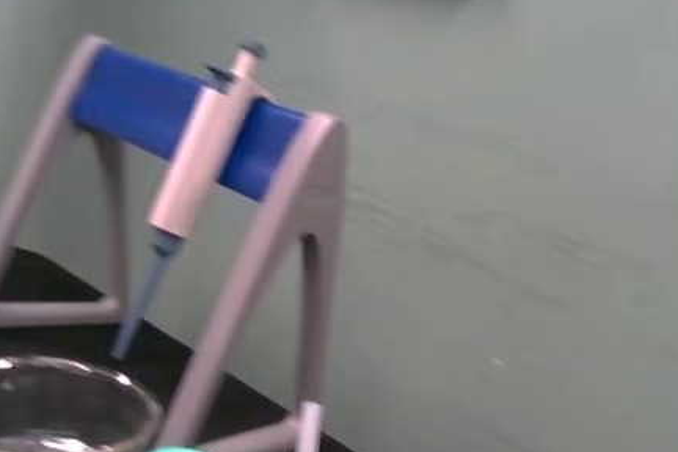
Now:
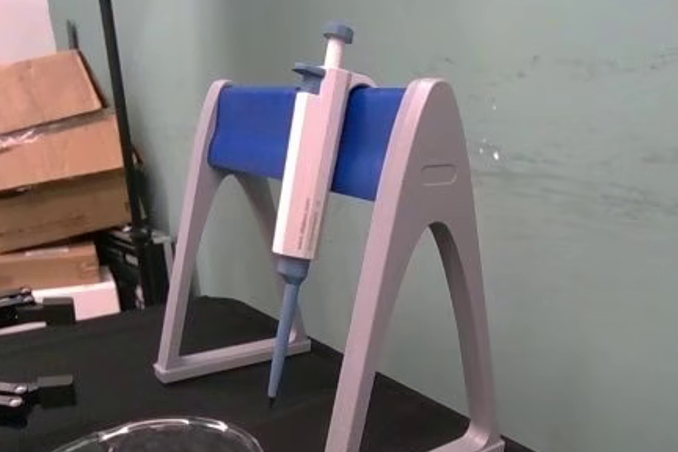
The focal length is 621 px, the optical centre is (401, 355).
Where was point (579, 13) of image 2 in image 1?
[429, 82]
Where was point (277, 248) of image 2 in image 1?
[156, 221]
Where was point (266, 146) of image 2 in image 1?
[145, 120]
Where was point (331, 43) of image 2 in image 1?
[245, 54]
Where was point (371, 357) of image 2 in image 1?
[233, 337]
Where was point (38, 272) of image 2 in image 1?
out of view
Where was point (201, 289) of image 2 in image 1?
out of view
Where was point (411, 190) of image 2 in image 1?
[298, 202]
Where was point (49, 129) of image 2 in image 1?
out of view
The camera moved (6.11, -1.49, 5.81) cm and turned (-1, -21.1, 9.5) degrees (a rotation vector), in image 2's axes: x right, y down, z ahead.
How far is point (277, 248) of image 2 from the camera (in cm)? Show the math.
Same point in image 1: (156, 221)
Lens distortion: small
Without the rotation = (156, 221) rotated by (1, 21.1, -9.5) degrees = (377, 241)
Disparity in x = 377 − 277 = 100 px
Pixels from centre = 377 − 401 = -24 px
Depth = (focal length × move right − pixels from centre × move ahead) / disparity = (621 × 6.11 − (-24) × 5.81) / 100 = (3794.31 − (-139.44)) / 100 = 3933.75 / 100 = 39.3 cm
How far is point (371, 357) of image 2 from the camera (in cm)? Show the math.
Same point in image 1: (233, 337)
Lens distortion: small
Without the rotation = (233, 337) rotated by (1, 21.1, -9.5) degrees = (463, 335)
Disparity in x = 463 − 371 = 92 px
Pixels from centre = 463 − 401 = 62 px
Depth = (focal length × move right − pixels from centre × move ahead) / disparity = (621 × 6.11 − 62 × 5.81) / 92 = (3794.31 − 360.22) / 92 = 3434.09 / 92 = 37.3 cm
